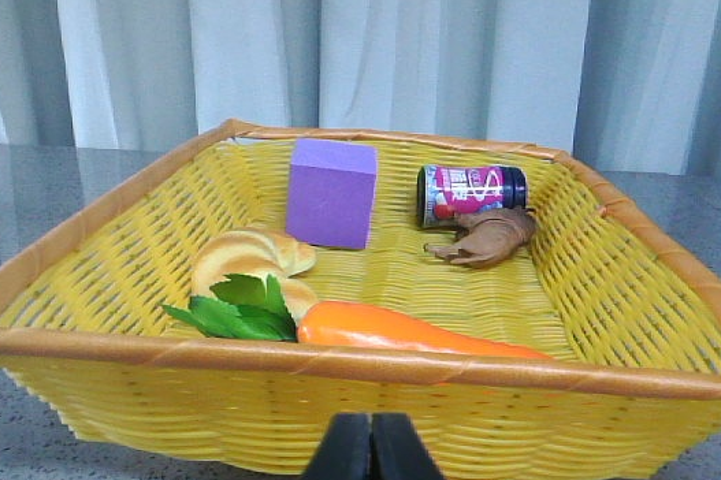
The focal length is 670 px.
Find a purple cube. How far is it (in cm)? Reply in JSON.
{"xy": [333, 178], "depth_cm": 45.6}
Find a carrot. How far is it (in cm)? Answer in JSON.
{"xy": [333, 322], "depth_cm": 29.8}
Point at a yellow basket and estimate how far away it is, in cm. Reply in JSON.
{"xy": [664, 356], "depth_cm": 29.1}
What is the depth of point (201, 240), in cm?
42.5
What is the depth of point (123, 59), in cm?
71.1
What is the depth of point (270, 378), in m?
0.219
